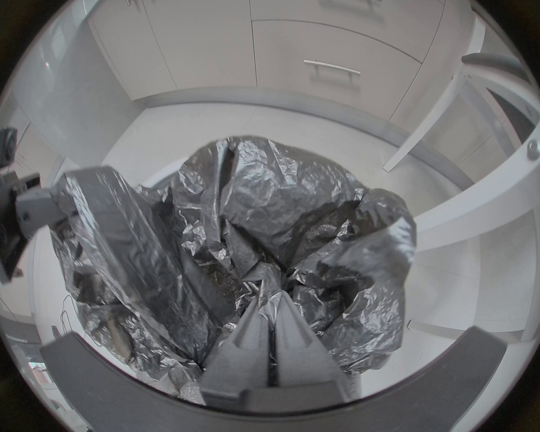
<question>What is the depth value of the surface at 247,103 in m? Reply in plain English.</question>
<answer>Around 0.525 m.</answer>
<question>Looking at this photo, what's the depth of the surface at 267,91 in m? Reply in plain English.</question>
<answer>Maybe 0.429 m.</answer>
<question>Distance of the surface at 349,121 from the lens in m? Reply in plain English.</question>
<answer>I'd estimate 0.456 m.</answer>
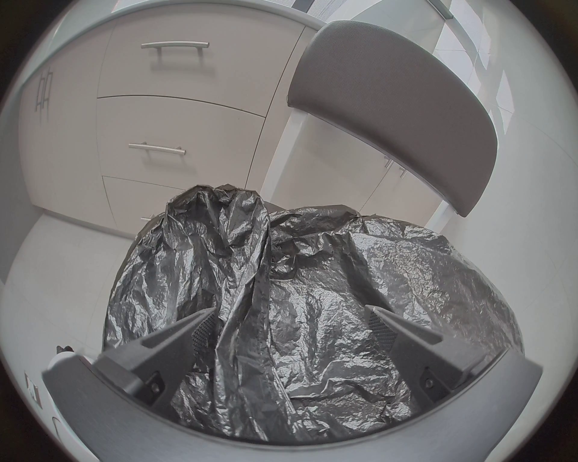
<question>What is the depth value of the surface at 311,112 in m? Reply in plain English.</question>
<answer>Around 0.196 m.</answer>
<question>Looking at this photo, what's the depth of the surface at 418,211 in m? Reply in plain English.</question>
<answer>Maybe 0.541 m.</answer>
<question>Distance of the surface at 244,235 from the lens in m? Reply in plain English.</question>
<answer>I'd estimate 0.126 m.</answer>
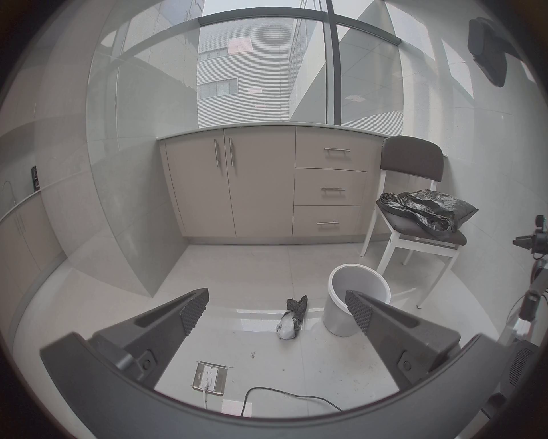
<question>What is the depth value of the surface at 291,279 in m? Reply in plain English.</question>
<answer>Around 0.795 m.</answer>
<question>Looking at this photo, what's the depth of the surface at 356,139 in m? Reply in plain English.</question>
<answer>Maybe 0.688 m.</answer>
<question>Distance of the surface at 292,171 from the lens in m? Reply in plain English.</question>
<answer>I'd estimate 0.784 m.</answer>
